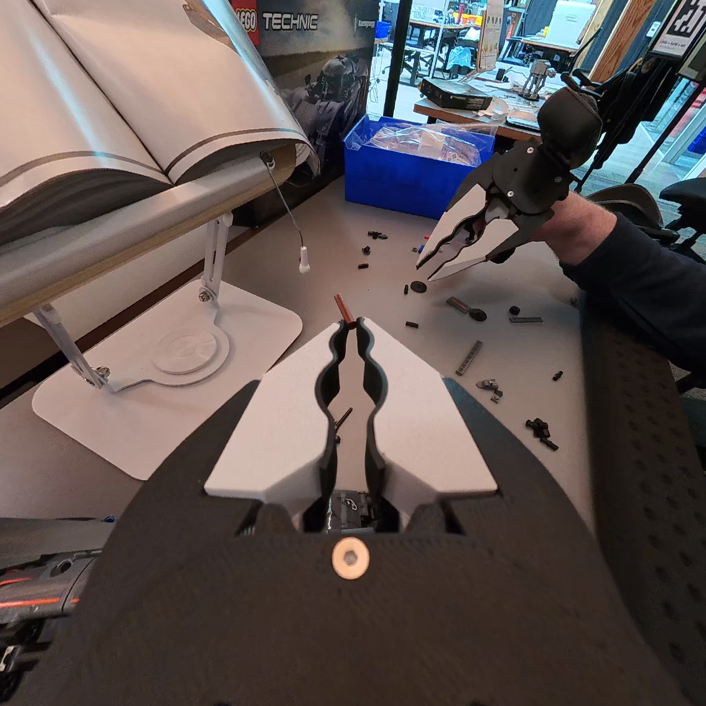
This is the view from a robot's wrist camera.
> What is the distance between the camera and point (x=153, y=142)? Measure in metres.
0.171 metres
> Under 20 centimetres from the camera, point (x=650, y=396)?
no
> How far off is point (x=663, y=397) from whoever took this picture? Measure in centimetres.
32.5 centimetres
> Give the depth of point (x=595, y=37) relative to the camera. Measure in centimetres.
466.0 centimetres
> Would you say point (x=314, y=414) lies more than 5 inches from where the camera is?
no
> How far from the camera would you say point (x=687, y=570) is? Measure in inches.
8.6 inches
